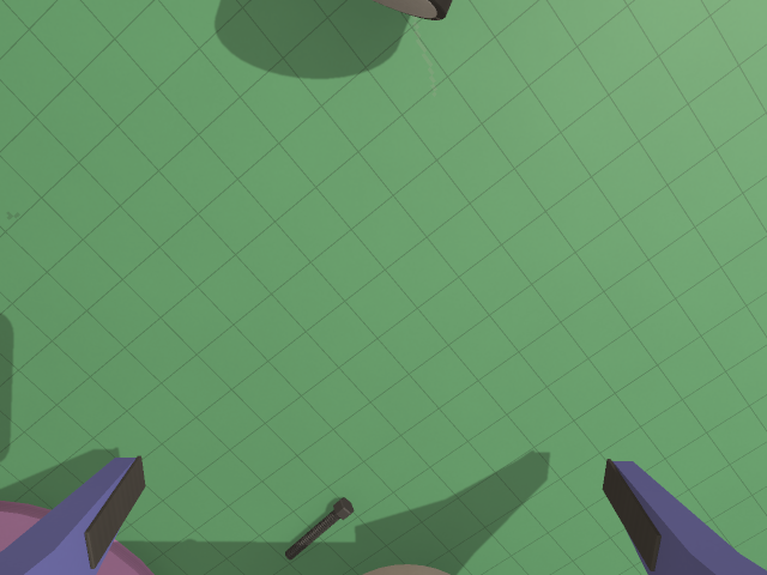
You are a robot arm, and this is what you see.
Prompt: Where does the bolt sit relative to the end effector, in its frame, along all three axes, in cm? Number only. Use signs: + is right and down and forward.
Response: [-1.5, 2.8, 1.5]

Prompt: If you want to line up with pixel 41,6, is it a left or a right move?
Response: left

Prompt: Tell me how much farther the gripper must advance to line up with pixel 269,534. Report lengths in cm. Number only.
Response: 1.8

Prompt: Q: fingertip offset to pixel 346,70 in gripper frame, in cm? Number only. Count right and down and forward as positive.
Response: [-0.6, -8.9, 1.9]

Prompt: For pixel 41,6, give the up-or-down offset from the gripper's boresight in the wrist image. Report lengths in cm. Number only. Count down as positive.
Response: -10.1

